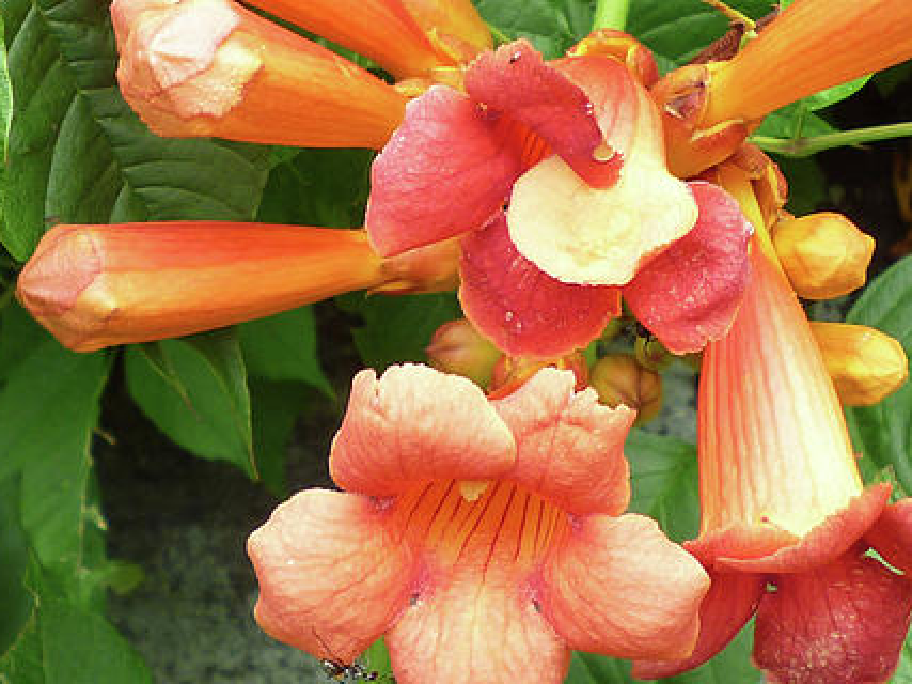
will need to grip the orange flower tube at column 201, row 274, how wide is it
0.5 inches
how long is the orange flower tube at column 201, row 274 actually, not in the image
2.1 inches
